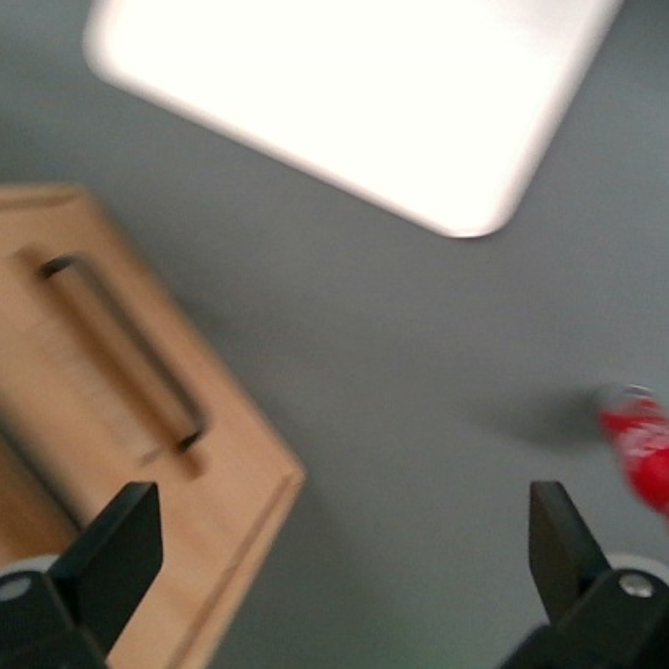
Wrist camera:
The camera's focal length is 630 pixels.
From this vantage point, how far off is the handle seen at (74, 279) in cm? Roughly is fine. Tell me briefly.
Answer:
The z-distance from the camera to the handle seen at (74, 279) is 47 cm.
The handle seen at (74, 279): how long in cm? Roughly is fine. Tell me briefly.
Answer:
A ruler laid along the handle seen at (74, 279) would read about 17 cm.
